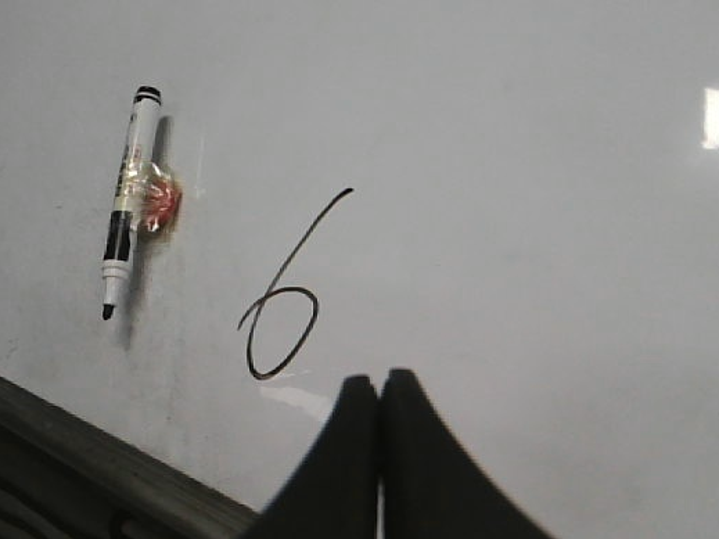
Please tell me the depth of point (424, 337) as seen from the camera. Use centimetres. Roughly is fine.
roughly 28 centimetres
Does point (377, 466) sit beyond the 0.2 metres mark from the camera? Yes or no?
no
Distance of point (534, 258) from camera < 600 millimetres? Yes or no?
yes
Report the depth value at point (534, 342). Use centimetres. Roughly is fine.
roughly 25 centimetres
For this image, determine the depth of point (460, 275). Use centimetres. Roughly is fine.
roughly 28 centimetres
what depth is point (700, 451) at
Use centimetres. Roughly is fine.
roughly 22 centimetres
